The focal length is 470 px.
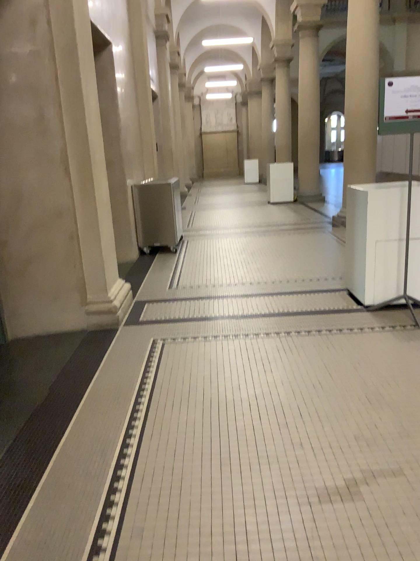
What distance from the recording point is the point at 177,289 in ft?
16.0

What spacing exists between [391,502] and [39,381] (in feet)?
7.26

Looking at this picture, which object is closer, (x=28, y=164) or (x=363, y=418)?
(x=363, y=418)

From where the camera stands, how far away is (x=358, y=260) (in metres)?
4.09

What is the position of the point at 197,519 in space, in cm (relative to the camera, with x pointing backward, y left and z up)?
(-183, 5, -94)

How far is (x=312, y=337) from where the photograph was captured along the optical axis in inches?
139

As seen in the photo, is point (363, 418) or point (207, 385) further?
point (207, 385)

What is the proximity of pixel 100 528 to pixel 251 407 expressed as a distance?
1046mm

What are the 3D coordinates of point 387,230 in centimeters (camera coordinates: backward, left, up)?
(-382, -144, 40)

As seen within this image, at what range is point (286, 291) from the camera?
461 centimetres

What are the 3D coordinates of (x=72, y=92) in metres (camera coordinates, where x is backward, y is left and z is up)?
(-3.54, 1.05, 1.41)

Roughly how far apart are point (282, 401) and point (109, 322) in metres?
1.91

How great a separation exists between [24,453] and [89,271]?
1876 mm

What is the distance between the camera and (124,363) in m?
3.24

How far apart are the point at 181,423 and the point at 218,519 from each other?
2.32 ft

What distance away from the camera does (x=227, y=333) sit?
12.1 ft

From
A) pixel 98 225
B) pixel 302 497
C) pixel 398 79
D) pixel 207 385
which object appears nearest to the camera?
pixel 302 497

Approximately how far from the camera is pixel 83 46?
352 centimetres

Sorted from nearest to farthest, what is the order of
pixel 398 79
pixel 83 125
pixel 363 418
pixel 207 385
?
1. pixel 363 418
2. pixel 207 385
3. pixel 398 79
4. pixel 83 125

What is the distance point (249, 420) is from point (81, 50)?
2.91 meters

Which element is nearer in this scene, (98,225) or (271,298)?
(98,225)

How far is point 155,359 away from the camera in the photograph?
327 centimetres

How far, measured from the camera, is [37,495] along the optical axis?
201 centimetres
